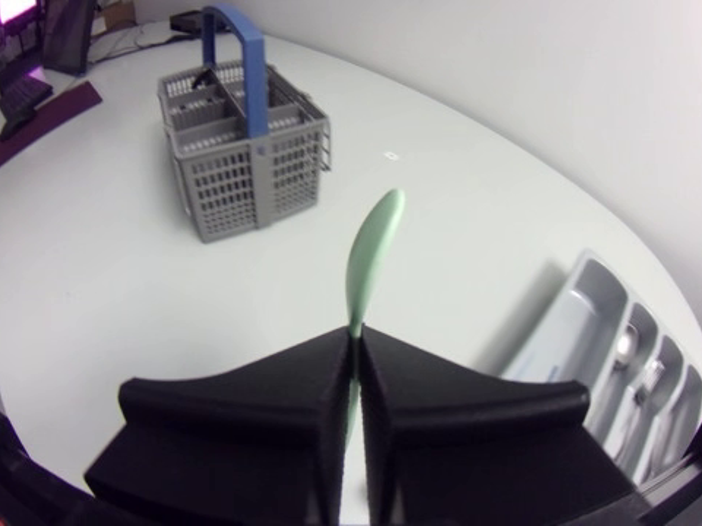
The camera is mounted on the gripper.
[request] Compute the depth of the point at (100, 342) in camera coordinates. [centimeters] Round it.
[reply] roughly 25cm
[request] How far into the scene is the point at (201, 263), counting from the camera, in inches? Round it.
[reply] roughly 13in
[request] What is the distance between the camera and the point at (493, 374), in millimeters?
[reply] roughly 285mm
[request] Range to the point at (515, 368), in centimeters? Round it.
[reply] roughly 24cm
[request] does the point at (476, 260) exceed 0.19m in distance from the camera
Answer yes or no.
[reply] yes
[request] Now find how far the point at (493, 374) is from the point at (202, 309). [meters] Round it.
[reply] roughly 0.28m
